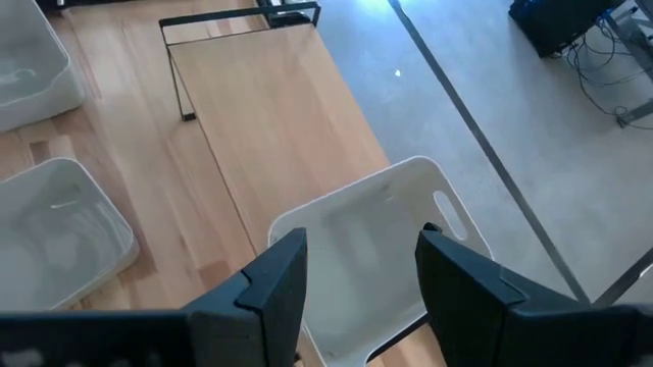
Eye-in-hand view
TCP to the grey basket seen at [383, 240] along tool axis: 22 cm.
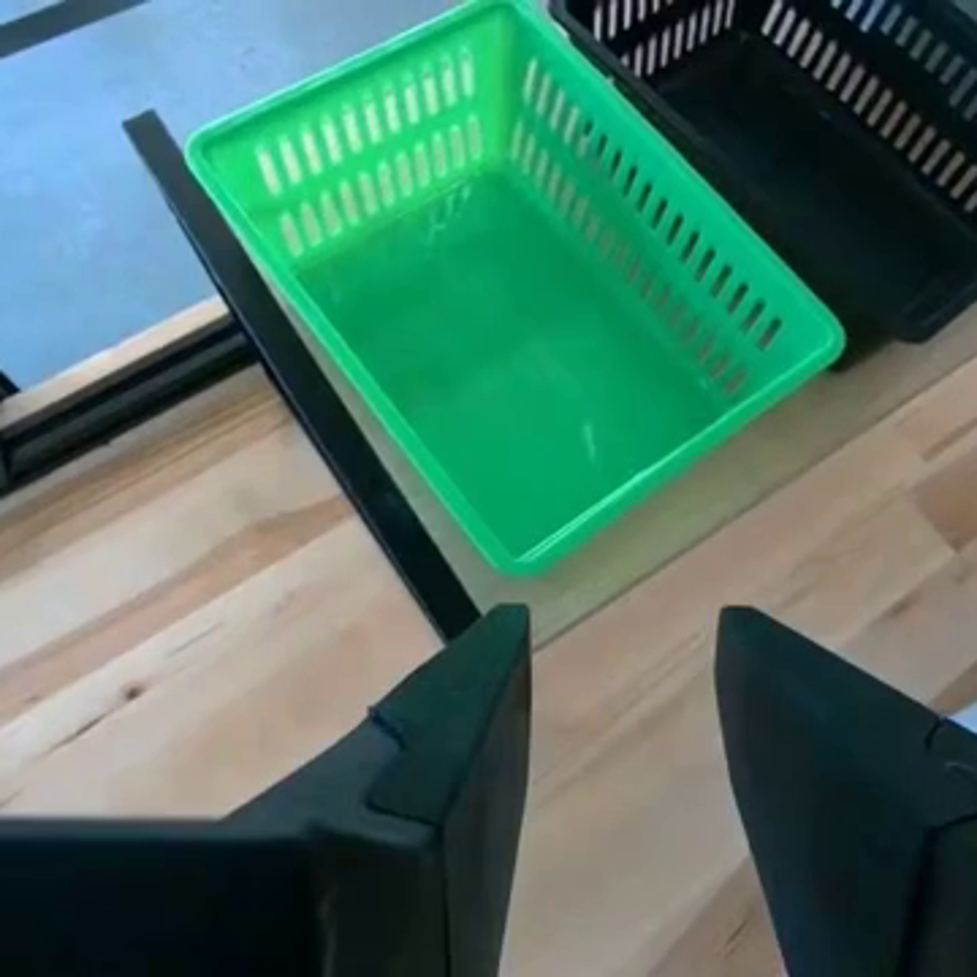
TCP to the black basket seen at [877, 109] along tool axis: 26 cm.
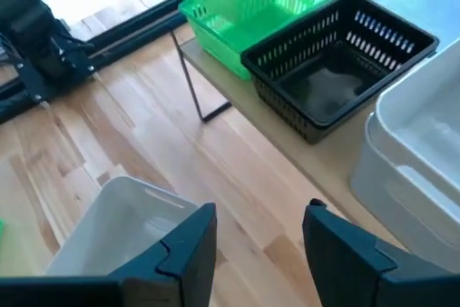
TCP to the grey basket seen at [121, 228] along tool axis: 26 cm.
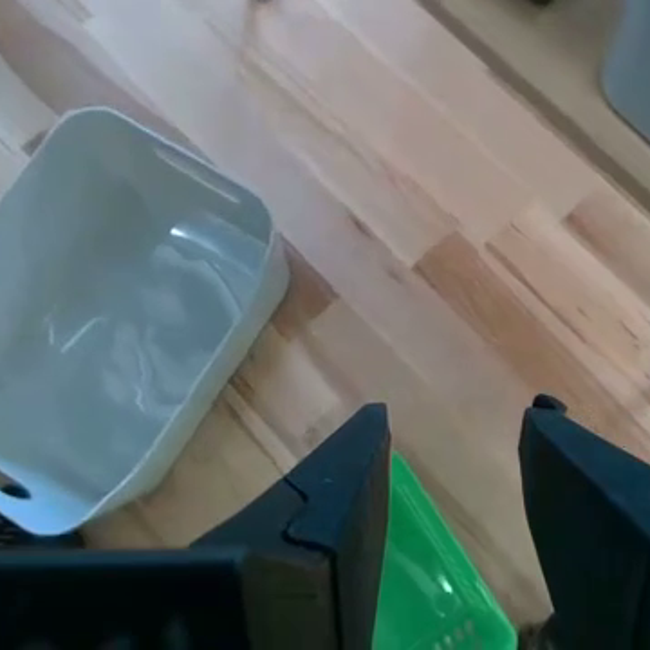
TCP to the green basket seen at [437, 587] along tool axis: 16 cm.
